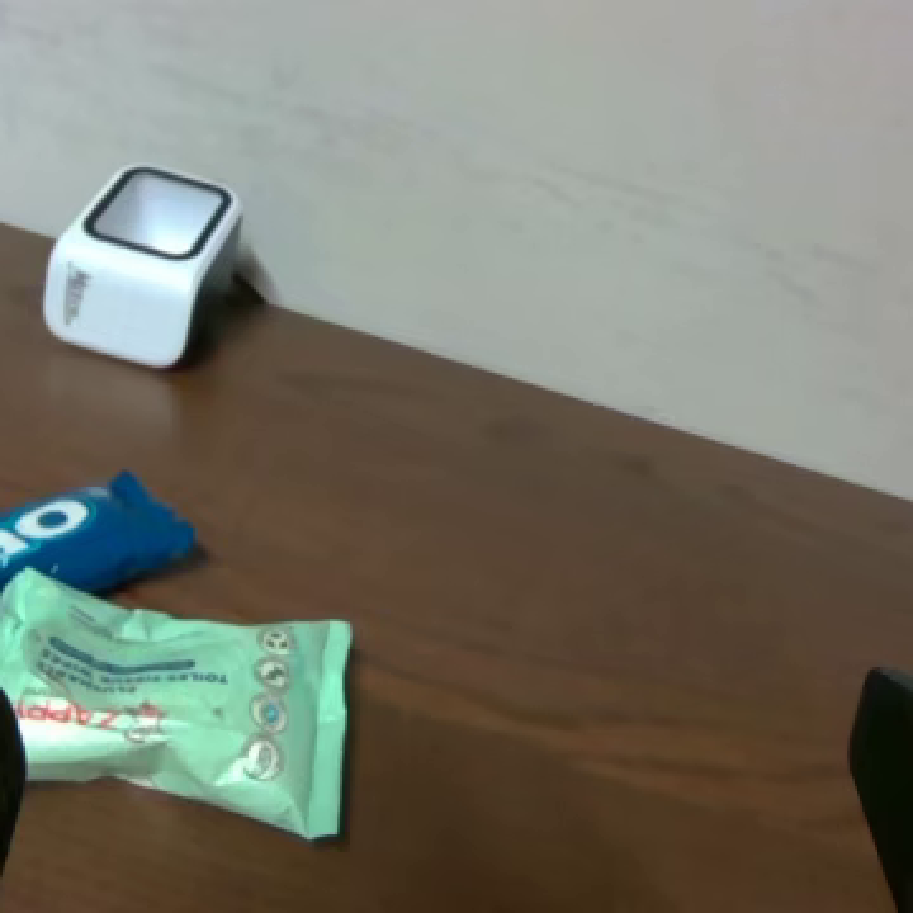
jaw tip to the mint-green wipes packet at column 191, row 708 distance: 0.184 m
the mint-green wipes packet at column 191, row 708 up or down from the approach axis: down
